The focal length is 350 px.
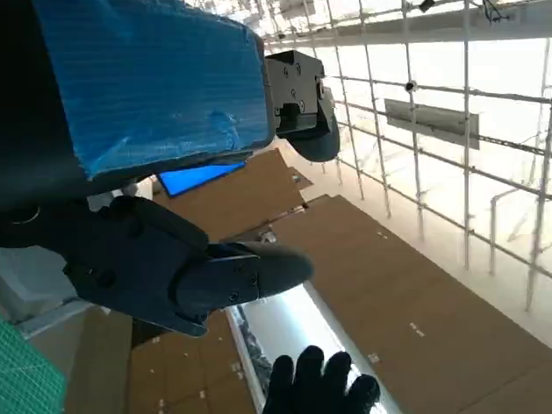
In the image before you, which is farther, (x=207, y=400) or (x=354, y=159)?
(x=354, y=159)

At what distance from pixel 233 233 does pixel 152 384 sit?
6.384 feet

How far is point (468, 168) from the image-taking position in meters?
2.706

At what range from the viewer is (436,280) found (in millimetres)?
2488

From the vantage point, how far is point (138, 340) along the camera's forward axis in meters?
2.738

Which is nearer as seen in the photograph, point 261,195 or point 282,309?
point 282,309

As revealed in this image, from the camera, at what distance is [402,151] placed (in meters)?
3.397

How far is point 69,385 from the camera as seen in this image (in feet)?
5.724

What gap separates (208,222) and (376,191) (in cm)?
198.0

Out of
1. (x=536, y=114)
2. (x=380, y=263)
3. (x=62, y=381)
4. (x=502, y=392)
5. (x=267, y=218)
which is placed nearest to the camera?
(x=62, y=381)

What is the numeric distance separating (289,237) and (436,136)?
66.00 inches

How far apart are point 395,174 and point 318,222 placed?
0.956 m

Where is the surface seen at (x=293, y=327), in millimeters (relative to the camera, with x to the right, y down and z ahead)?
(145, 999, 2841)

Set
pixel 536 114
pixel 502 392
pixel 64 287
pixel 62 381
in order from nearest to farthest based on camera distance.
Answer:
pixel 62 381
pixel 64 287
pixel 502 392
pixel 536 114

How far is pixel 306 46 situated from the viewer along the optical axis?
408.8 cm

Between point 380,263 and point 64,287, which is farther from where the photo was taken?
point 380,263

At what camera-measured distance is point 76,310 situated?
40.23 inches

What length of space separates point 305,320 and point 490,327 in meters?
1.341

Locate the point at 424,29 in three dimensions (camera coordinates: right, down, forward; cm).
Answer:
(109.4, -131.1, 252.8)

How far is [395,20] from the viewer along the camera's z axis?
9.049 feet

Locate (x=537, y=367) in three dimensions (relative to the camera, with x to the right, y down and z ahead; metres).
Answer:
(1.354, 0.830, 1.773)

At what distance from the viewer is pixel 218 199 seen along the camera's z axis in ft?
13.301

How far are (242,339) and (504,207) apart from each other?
2233 millimetres
